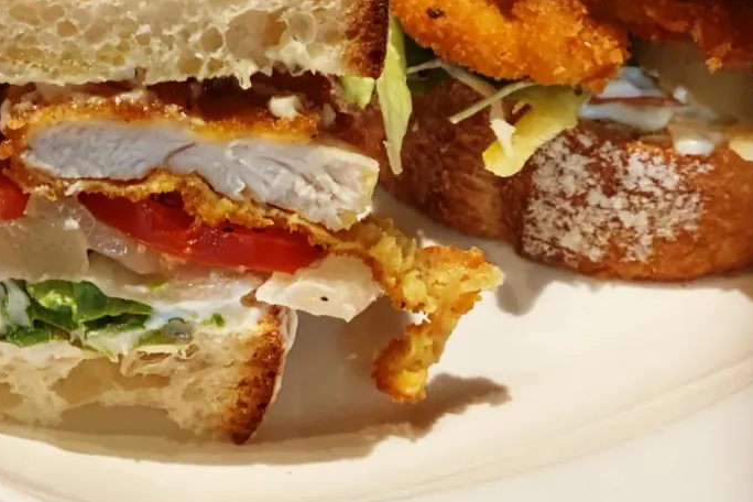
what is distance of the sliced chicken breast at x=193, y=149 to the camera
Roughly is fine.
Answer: about 270 millimetres
